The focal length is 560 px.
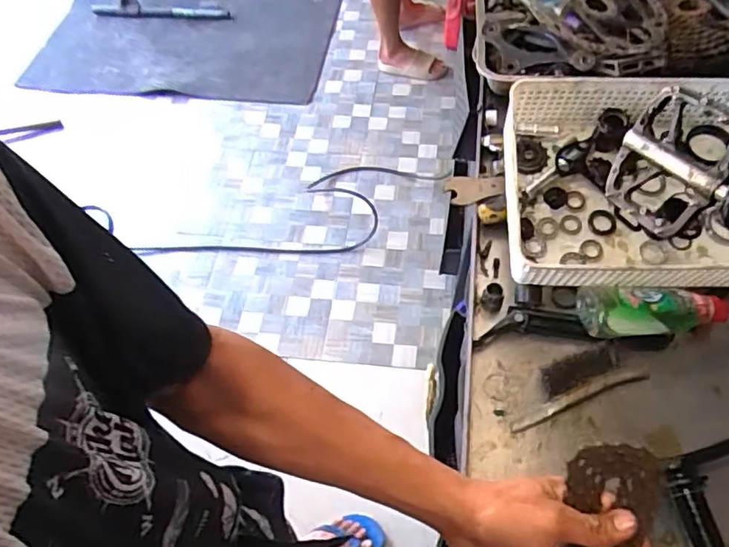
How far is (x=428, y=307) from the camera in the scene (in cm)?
162.8

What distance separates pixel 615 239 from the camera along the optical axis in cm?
67.2

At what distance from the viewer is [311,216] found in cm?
184.6

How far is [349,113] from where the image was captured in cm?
209.5

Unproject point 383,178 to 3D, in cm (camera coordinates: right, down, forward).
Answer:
(6.5, -32.1, 189.6)

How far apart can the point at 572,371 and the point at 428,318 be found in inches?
39.82

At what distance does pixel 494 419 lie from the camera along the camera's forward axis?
1.981 feet

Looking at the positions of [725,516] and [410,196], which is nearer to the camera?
[725,516]

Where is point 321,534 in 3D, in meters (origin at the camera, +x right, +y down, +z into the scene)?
(-0.098, 0.598, 1.301)

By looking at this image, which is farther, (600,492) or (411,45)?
(411,45)

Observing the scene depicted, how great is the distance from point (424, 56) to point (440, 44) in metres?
0.085

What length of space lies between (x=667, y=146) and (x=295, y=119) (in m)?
1.789

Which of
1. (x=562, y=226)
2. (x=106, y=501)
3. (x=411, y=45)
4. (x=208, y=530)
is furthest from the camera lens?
(x=411, y=45)

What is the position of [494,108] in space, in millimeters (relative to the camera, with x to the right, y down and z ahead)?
(195, -247, 840)

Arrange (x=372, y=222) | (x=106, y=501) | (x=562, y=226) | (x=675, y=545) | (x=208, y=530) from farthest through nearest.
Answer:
(x=372, y=222)
(x=562, y=226)
(x=675, y=545)
(x=208, y=530)
(x=106, y=501)

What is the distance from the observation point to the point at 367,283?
1.695m

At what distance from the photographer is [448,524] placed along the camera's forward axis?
16.31 inches

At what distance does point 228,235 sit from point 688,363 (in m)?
1.476

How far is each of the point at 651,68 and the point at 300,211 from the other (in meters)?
1.284

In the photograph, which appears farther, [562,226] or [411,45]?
[411,45]

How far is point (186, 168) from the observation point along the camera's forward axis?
6.642ft

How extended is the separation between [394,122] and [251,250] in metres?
0.710

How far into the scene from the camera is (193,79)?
2.167m
